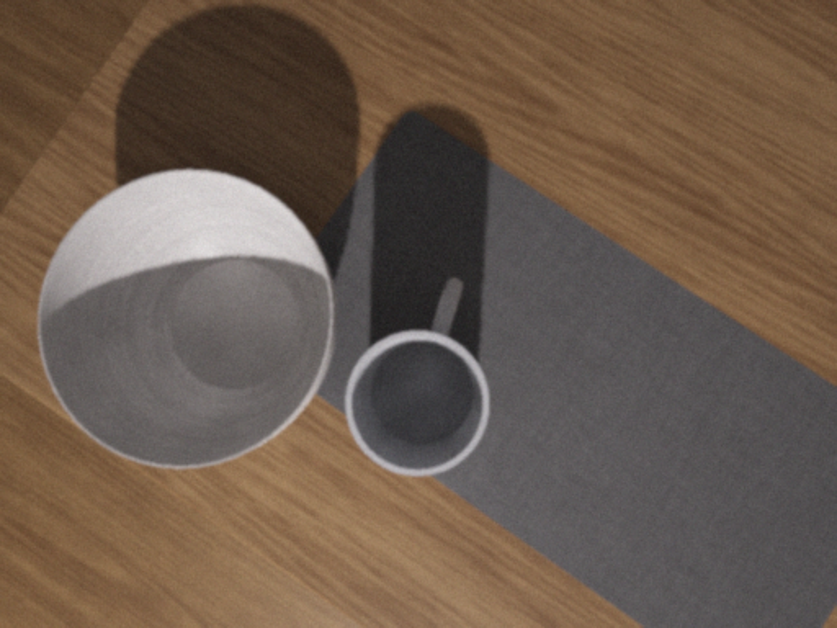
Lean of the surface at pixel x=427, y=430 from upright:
90°
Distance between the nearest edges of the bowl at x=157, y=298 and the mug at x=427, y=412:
1.8 centimetres
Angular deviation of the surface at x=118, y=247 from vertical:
21°
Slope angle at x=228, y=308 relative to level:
0°
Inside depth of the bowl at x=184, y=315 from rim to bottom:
7.7 centimetres
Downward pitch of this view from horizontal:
85°
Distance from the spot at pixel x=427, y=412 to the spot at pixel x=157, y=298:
20.1 centimetres
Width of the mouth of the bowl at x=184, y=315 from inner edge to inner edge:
16.5 centimetres
